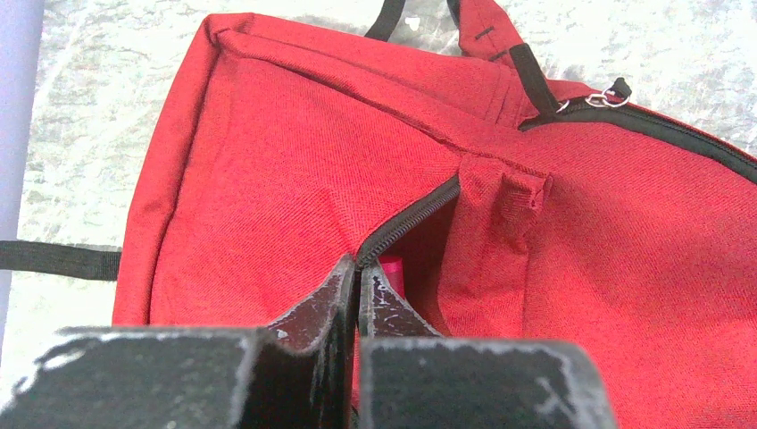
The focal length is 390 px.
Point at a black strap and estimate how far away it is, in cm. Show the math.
Position in the image: (48, 258)
Endpoints: (57, 275), (61, 245)
Span in pixels = √((61 − 57)² + (275 − 245)²) = 30 px
True span ≈ 2.6 cm
Distance = focal length × true span ÷ span in pixels = 390 × 2.6 ÷ 30 = 33.8 cm
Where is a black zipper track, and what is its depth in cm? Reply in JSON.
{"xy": [413, 214], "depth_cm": 14.6}
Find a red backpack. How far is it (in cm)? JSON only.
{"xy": [555, 205], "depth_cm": 18.8}
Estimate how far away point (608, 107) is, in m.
0.191
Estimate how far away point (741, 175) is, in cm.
18.3
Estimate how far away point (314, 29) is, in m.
0.246
